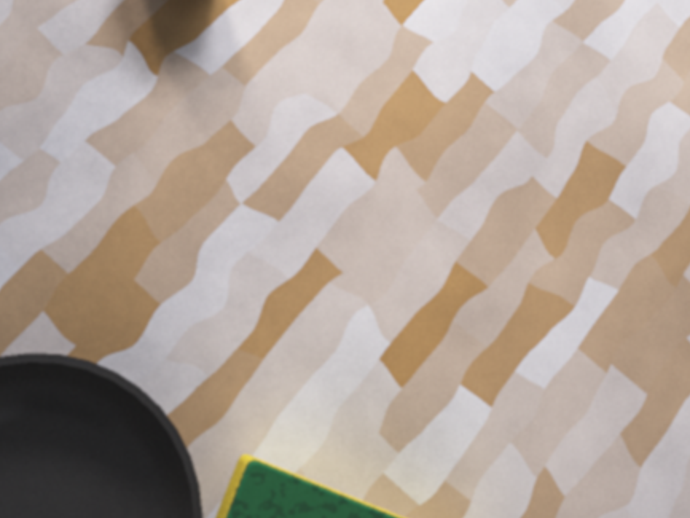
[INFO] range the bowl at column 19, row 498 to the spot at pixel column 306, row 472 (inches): 3.9
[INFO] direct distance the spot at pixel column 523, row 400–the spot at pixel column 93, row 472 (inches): 6.3
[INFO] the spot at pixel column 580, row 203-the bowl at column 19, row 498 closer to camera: bowl at column 19, row 498
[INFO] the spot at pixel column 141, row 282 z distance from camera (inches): 11.1
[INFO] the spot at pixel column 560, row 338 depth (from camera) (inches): 12.3
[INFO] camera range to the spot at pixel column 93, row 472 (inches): 10.4
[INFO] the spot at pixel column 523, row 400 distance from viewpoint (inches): 12.0
